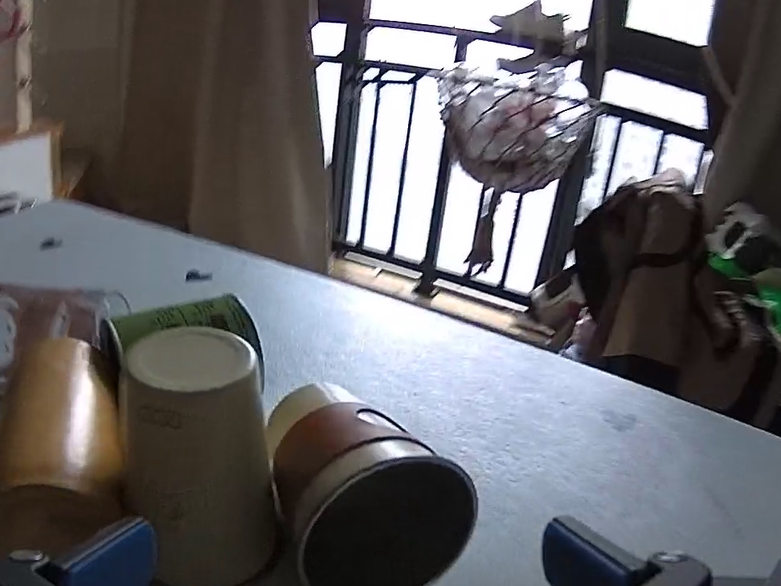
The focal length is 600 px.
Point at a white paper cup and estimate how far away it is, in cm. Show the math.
Pixel: (200, 481)
Edges: (125, 469), (267, 453)
Span in pixels = √((267 − 125)² + (469 − 453)²) = 143 px
Actual span ≈ 5.9 cm
Distance from the camera = focal length × actual span / span in pixels = 600 × 5.9 / 143 = 24.8 cm
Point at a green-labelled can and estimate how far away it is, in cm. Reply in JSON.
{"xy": [226, 311], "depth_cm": 33.3}
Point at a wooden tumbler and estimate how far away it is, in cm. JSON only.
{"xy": [57, 448], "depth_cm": 22.7}
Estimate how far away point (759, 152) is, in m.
1.267
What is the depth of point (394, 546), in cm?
24.3
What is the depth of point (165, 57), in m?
2.005
